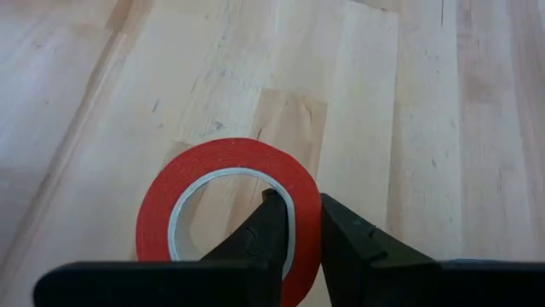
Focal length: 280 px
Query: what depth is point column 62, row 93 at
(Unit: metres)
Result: 0.165m
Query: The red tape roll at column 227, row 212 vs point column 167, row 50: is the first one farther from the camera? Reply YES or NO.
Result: NO
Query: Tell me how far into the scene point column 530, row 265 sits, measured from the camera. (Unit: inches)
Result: 1.4in
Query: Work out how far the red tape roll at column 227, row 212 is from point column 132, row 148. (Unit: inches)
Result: 2.6in
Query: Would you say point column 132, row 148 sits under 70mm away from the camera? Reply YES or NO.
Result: NO
